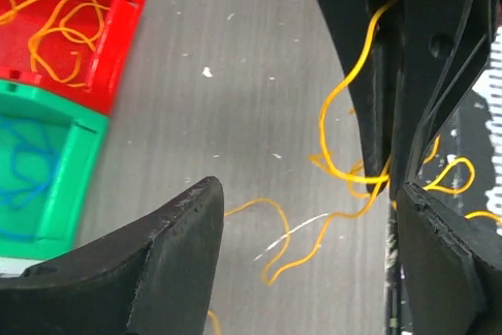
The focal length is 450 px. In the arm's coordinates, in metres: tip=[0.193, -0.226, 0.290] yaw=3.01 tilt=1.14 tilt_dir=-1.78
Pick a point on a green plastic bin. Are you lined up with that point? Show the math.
Green plastic bin: pixel (55, 218)
Going straight down, the gripper lands at: (261, 229)
Error right in the picture ≈ -0.161 m
Error up in the picture ≈ 0.004 m
Picture right, in the arm's axes = (cos(yaw), sin(yaw)) = (cos(3.01), sin(3.01)) = (-0.991, 0.131)
Picture up, in the arm's axes = (-sin(yaw), cos(yaw)) = (-0.131, -0.991)
Move = error right · picture right + error up · picture up = -0.161 · (-0.991, 0.131) + 0.004 · (-0.131, -0.991) = (0.159, -0.025) m
Target = tip + move = (0.193, -0.226) + (0.159, -0.025) = (0.352, -0.251) m
Distance to move = √(0.159² + (-0.025)²) = 0.161 m
Lined up (within 0.02 m)? 0.161 ≥ 0.02, so no
